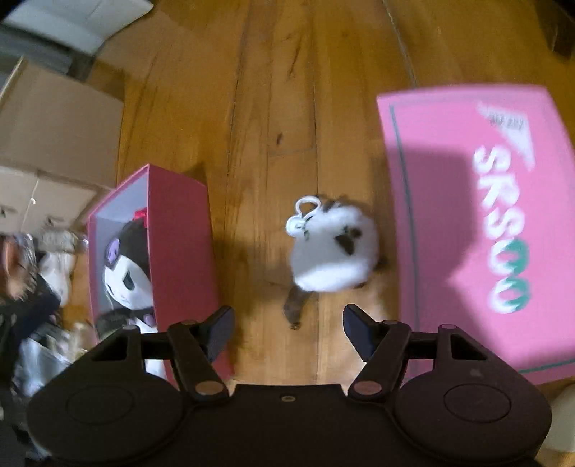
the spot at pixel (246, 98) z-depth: 34.9 cm
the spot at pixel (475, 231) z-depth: 17.0 cm
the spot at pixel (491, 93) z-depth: 16.1 cm
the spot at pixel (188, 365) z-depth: 6.6 cm
